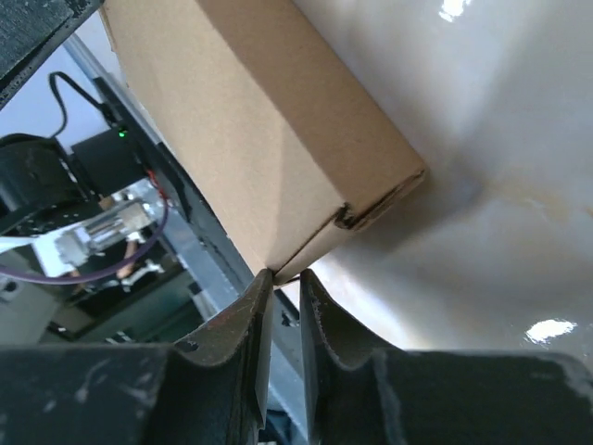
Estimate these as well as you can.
Q1. Is the plain brown cardboard box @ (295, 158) less than 19 centimetres from where the fingers end?
A1. Yep.

